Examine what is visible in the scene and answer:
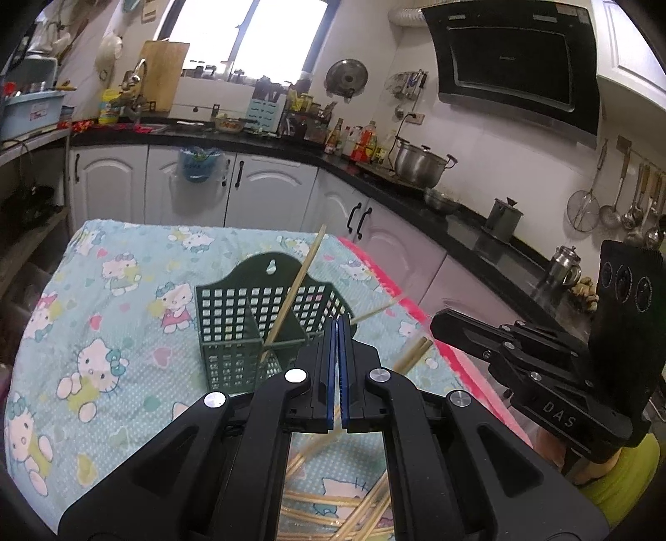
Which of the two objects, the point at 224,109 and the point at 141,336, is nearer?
the point at 141,336

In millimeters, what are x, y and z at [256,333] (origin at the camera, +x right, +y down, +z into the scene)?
(-79, 70, 252)

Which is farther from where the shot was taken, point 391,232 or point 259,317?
point 391,232

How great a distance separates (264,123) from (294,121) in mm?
195

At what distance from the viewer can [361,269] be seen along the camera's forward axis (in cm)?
64.7

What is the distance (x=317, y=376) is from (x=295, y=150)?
1245mm

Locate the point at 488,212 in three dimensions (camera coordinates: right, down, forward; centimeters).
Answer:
(72.0, -24.3, 101.2)

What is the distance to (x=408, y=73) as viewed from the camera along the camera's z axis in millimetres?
1332

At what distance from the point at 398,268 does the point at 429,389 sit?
0.45 m

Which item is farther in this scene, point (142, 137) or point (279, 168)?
point (279, 168)

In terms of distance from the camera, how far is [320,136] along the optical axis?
1489 mm

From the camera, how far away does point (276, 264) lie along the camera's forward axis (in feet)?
0.93

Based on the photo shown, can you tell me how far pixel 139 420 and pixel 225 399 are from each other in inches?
10.04

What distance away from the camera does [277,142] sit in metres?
1.23

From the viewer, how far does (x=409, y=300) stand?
588mm

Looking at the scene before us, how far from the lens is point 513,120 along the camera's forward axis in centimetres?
83.0

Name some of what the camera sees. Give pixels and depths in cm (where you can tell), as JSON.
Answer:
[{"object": "pale blue cartoon-cat cloth", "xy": [104, 333]}, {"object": "steel pot", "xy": [421, 165], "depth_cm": 96.8}, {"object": "dark green perforated basket", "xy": [250, 333]}]

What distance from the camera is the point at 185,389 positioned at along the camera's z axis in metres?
0.25
